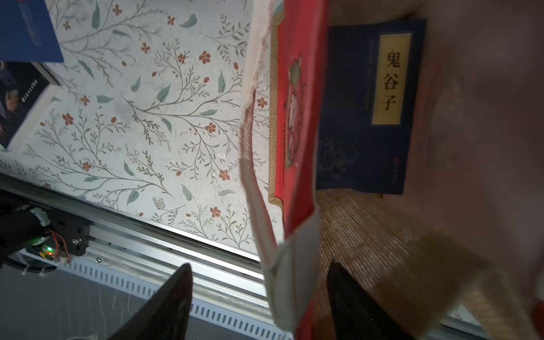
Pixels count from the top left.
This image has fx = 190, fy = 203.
- How far must the end effector travel sideways and vertically to aim directly at the navy book at 374,53? [centimetres] Count right and down as positive.
= (10, -10)
- What's the camera depth reading for the navy book at 374,53? [centimetres]
= 18
